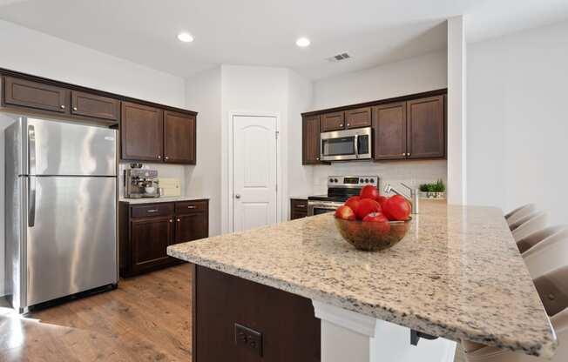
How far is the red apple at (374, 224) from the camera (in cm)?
74.3
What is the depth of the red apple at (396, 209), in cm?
88.5
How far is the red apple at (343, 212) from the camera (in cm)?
83.5
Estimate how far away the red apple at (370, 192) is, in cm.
107.8
